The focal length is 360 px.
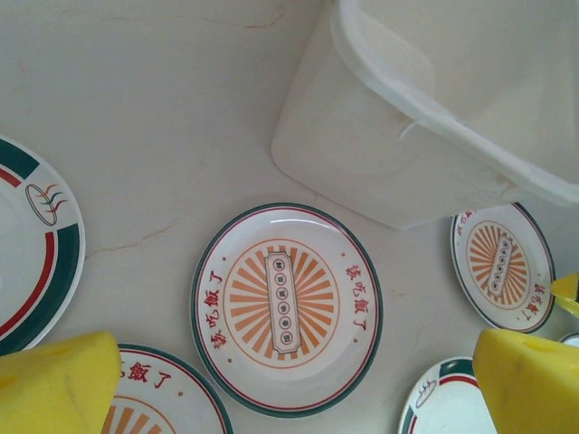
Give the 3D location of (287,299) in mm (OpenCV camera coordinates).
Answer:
(-3, 75, 321)

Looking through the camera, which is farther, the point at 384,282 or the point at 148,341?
the point at 384,282

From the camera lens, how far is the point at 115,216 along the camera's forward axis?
28.3cm

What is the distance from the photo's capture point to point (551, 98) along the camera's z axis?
0.333 m

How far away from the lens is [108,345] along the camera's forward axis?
9.0 cm

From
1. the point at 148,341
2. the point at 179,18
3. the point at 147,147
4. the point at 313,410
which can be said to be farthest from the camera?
the point at 179,18

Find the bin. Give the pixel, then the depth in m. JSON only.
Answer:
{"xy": [434, 117], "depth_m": 0.204}

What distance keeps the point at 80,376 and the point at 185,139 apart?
0.273 meters

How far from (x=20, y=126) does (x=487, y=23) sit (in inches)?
18.55

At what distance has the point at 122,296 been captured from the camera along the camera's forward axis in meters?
0.269

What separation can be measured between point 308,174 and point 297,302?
0.120m

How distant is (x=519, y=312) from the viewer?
43.8 centimetres

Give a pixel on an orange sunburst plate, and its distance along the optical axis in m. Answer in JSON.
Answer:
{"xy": [286, 308], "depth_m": 0.318}

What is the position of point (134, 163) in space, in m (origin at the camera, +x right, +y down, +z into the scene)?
(-0.133, -0.045, 0.301)

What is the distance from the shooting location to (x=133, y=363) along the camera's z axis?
24.9 centimetres

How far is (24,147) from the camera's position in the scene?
10.04 inches

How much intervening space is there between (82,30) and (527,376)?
39.3 centimetres

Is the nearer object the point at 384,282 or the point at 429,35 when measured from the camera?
the point at 384,282

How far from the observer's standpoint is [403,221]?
37.4 centimetres
